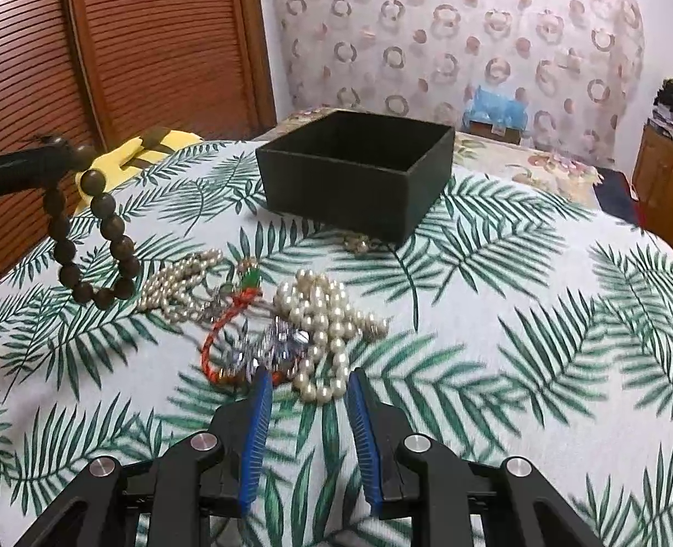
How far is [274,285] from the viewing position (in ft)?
0.710

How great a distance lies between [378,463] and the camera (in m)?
0.072

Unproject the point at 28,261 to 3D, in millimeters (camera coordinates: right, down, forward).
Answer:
(-361, -22, 276)

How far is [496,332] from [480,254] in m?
0.070

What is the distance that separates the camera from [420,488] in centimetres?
6.3

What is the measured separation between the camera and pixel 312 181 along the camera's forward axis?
244 millimetres

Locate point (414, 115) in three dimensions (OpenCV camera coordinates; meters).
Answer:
(0.508, -1.011, 1.971)

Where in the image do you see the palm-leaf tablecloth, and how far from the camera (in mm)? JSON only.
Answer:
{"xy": [532, 335], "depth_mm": 172}

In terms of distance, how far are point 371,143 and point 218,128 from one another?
1.069 metres

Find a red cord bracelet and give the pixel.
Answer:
(230, 330)

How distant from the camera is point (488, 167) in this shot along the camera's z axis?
104.7 cm

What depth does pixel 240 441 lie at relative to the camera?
7.8cm

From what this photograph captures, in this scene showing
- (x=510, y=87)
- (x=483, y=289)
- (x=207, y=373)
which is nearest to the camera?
(x=207, y=373)

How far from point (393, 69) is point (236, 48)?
43.08 inches

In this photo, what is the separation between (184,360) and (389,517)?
0.488ft

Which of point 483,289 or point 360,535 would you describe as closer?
point 360,535

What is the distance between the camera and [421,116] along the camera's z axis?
194.9cm

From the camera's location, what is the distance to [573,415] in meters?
0.131

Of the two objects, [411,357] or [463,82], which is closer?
[411,357]
